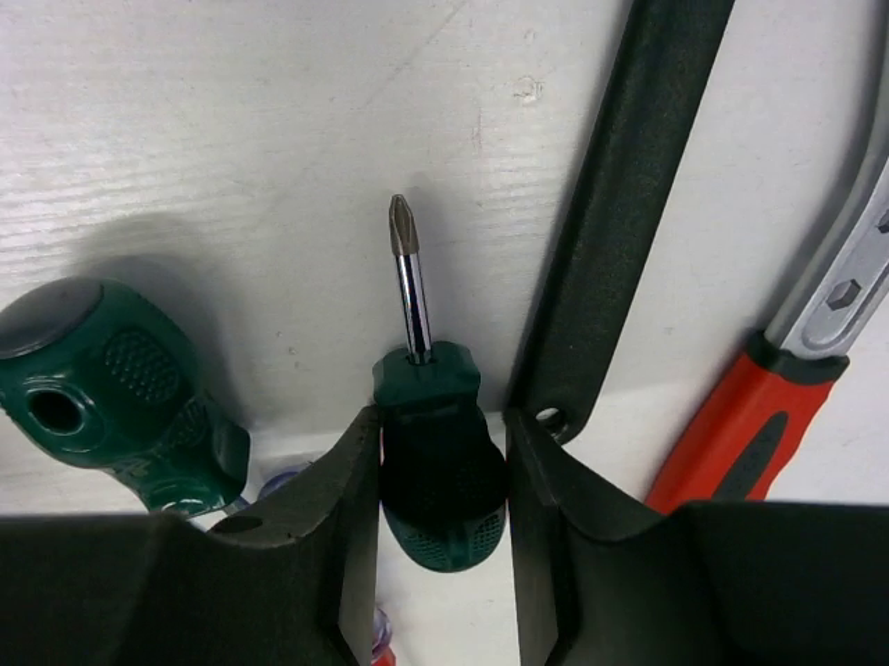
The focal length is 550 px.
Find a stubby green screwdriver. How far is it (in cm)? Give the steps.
Pixel: (439, 493)
Edges: (374, 387), (480, 380)
Span in the image = √((480 − 374)² + (387 − 380)²) = 106 px
True span ≈ 2.4 cm
Distance = focal length × true span / span in the image = 550 × 2.4 / 106 = 12.5 cm
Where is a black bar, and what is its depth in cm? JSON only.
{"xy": [625, 208], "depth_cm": 12.1}
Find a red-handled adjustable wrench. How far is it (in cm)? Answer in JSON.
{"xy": [757, 416], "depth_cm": 15.4}
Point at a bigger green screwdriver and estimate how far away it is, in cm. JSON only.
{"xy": [111, 382], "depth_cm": 10.0}
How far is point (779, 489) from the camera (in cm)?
19.8
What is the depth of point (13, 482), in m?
0.14
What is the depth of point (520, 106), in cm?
11.1
